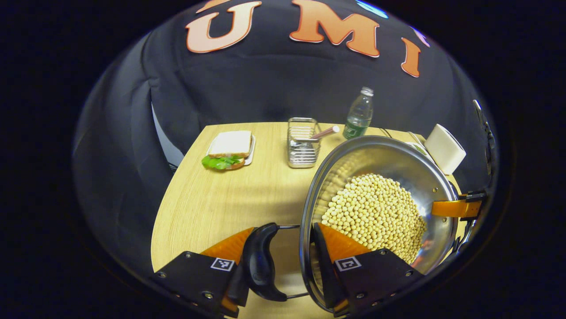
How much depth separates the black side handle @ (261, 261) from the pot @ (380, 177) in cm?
12.9
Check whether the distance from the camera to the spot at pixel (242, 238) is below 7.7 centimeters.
no
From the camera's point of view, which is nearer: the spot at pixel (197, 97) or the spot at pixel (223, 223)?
spot at pixel (223, 223)
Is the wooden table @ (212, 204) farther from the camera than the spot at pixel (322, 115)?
no
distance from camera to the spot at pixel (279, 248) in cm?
17.7
